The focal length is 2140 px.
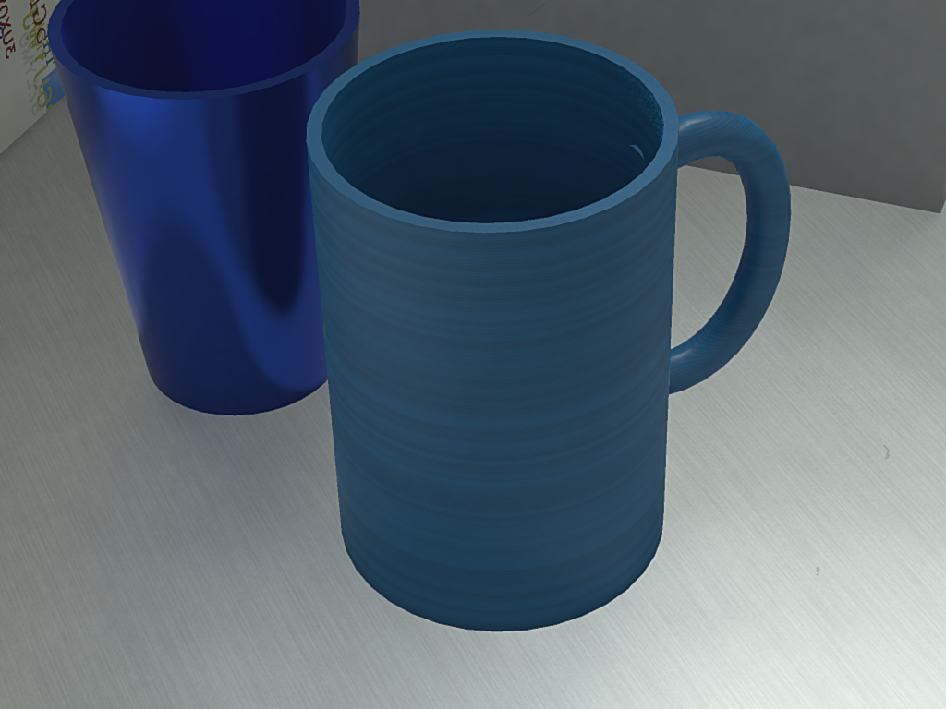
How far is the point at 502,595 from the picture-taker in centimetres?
45.7

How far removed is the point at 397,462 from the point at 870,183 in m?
0.200

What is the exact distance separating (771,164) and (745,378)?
0.081 meters

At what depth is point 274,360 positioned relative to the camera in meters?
0.513

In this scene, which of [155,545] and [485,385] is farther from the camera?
[155,545]

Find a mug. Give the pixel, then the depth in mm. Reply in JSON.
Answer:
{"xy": [515, 324], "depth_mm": 411}

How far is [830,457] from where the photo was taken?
19.90 inches

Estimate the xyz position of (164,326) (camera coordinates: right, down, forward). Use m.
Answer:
(-0.073, -0.007, 0.507)

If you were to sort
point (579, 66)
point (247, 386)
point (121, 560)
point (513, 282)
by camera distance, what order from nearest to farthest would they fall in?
point (513, 282) < point (579, 66) < point (121, 560) < point (247, 386)

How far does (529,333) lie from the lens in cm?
41.3

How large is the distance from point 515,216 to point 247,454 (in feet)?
0.293

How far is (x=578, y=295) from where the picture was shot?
411 millimetres

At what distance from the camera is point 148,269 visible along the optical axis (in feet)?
1.624

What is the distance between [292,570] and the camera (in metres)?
0.481

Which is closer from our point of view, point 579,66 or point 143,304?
point 579,66

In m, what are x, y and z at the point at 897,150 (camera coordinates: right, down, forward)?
(0.114, -0.055, 0.574)

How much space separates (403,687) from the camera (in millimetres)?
452

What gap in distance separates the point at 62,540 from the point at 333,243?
115 millimetres
